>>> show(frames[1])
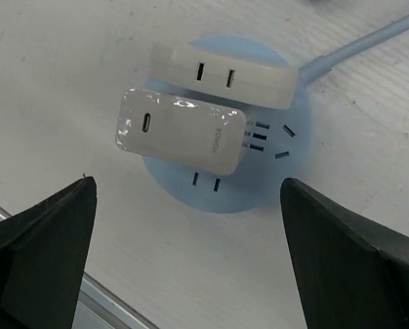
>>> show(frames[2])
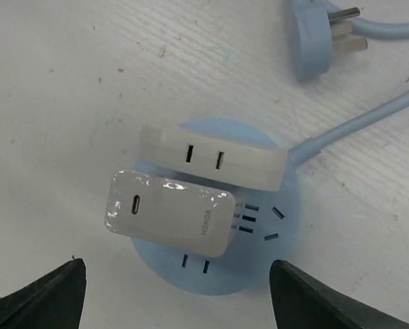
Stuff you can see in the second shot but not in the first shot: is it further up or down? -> up
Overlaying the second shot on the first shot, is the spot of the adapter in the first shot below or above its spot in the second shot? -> above
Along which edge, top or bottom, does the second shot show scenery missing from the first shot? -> top
